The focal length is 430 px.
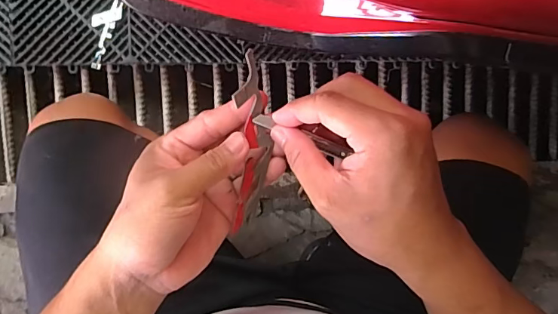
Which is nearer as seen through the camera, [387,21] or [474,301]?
[474,301]

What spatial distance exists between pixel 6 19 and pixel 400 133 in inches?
30.44

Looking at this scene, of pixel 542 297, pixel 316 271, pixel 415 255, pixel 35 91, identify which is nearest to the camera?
pixel 415 255

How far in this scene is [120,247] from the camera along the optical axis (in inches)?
11.08

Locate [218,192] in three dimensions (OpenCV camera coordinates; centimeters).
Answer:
(-4.7, 2.8, 33.0)

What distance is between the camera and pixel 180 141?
1.024ft

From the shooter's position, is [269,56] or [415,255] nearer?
[415,255]

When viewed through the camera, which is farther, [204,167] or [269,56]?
[269,56]

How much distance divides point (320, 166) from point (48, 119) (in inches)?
13.21

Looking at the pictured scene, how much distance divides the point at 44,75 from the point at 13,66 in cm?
5.0

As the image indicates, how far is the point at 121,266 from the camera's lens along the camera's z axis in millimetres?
287

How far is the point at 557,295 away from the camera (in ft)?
2.86

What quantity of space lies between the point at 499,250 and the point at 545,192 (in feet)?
1.66

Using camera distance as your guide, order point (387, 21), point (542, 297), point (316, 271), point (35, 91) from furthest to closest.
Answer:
point (542, 297) > point (35, 91) > point (316, 271) > point (387, 21)

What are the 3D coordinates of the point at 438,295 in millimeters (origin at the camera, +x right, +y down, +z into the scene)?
(104, 90, 280)

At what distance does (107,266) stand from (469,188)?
0.41 m

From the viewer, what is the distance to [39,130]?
0.46 m

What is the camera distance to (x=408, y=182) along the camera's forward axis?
25.1cm

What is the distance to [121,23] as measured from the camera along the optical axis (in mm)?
767

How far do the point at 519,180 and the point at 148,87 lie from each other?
61.9 centimetres

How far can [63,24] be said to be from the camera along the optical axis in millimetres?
757

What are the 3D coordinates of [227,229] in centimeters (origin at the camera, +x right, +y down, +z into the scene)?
(-4.0, 5.6, 33.1)

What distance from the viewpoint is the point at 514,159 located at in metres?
0.49
